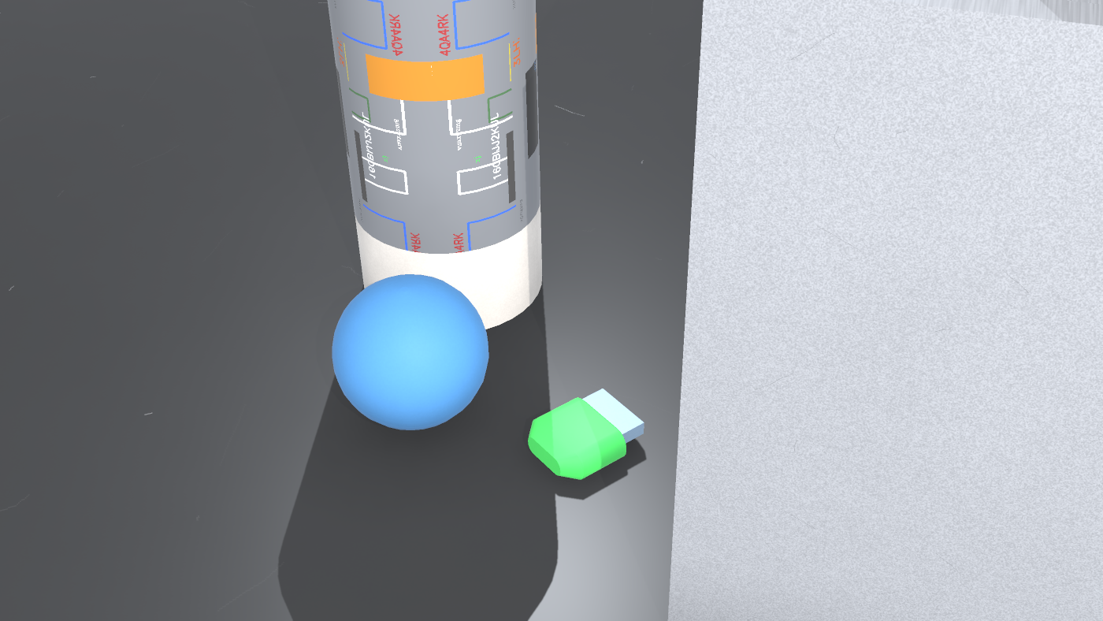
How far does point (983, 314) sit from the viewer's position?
0.31 metres

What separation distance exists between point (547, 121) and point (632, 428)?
244mm

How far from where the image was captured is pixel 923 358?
323 millimetres

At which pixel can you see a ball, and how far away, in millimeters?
(410, 351), 455 millimeters

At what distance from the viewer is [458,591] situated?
430 millimetres

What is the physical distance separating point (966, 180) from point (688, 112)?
39.5cm

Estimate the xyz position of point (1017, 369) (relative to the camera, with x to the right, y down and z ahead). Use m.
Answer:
(0.111, 0.014, 0.316)

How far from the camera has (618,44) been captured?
2.432 feet

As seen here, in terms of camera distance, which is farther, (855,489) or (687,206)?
(687,206)

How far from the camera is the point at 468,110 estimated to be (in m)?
0.48

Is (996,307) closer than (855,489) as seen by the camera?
Yes

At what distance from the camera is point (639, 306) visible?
0.55 meters

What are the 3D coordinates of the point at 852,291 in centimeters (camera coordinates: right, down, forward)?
(7.2, -0.4, 31.8)

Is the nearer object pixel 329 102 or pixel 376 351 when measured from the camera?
pixel 376 351

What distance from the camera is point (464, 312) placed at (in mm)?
470

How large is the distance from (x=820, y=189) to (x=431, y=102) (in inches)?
7.99

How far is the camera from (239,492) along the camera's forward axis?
0.47m

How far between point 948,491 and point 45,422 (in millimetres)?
331
